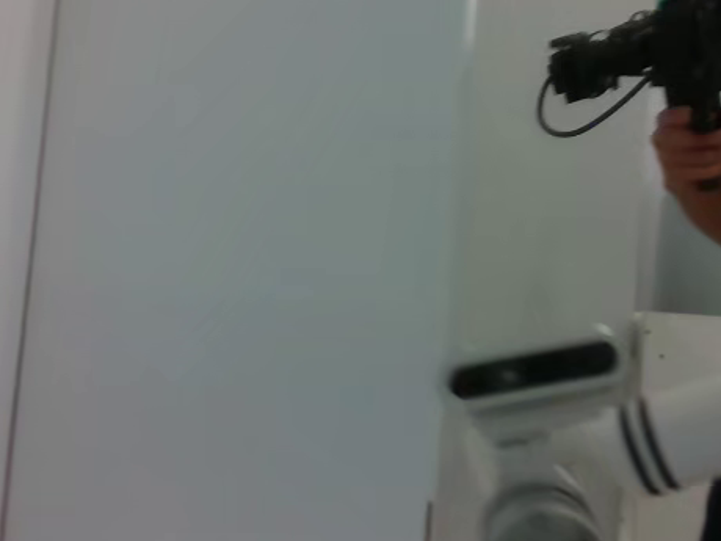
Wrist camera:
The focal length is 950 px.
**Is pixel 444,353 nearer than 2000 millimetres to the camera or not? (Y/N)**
Y

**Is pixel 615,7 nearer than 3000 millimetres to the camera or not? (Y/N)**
Y

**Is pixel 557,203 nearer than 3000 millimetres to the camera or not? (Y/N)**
Y

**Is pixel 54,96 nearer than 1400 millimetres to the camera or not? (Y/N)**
Y

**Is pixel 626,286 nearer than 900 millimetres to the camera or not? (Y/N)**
N

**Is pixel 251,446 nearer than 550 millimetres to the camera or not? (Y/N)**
N

